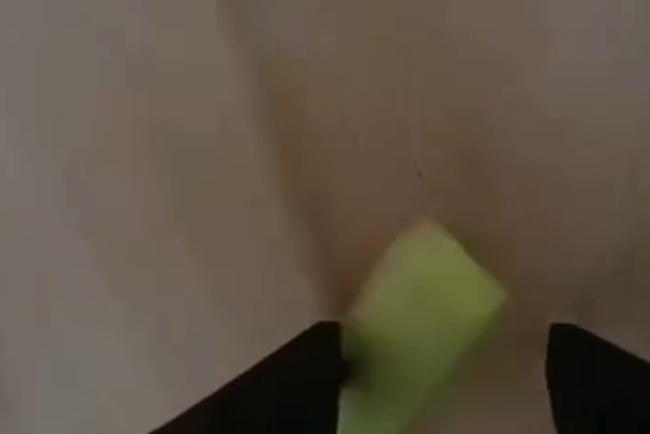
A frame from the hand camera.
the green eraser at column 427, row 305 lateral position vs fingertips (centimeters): left: 0.5
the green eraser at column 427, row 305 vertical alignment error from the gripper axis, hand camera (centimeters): up: 0.9
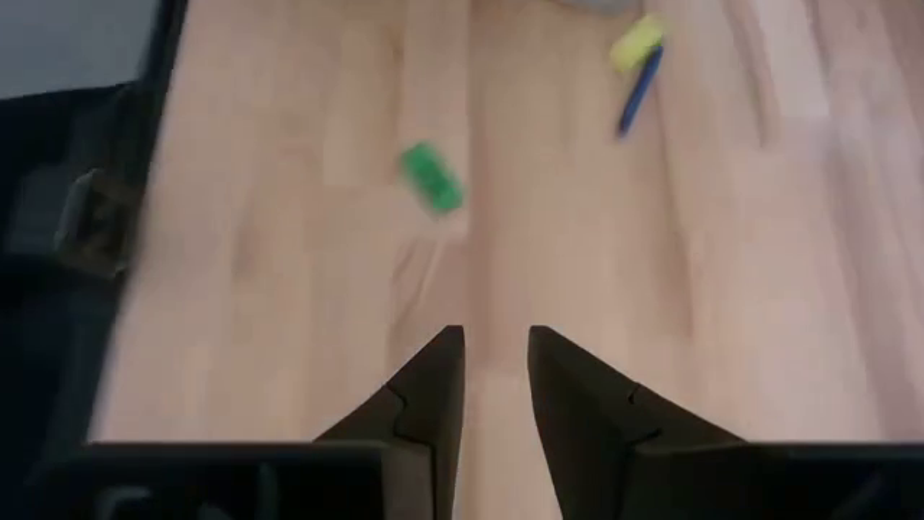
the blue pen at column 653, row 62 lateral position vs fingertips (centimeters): right: 12.9
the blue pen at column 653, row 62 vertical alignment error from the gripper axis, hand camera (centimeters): up: 7.5
